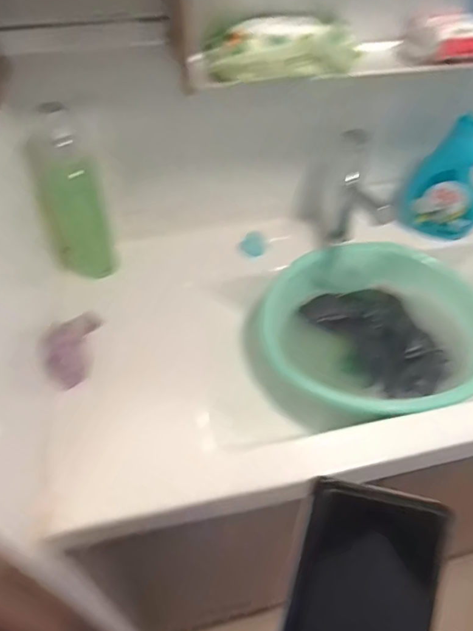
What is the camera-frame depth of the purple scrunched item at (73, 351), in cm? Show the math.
Edges: (87, 312), (65, 389)
Actual span across the line of sight ≈ 11.5 cm
Span in pixels = sqrt((87 - 65)^2 + (389 - 312)^2) = 80 px
Focal length ≈ 460 px
Distance from the camera = focal length * actual span / span in pixels = 460 * 11.5 / 80 = 66.1 cm
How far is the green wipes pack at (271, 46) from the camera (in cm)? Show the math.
Edges: (202, 53), (356, 43)
Actual span across the line of sight ≈ 20.4 cm
Span in pixels = sqrt((356 - 202)^2 + (53 - 43)^2) = 154 px
Distance from the camera = focal length * actual span / span in pixels = 460 * 20.4 / 154 = 60.9 cm
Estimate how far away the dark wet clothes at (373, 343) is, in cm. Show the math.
Edges: (337, 293), (431, 394)
Actual span across the line of sight ≈ 24.7 cm
Span in pixels = sqrt((431 - 337)^2 + (394 - 293)^2) = 138 px
Distance from the camera = focal length * actual span / span in pixels = 460 * 24.7 / 138 = 82.3 cm
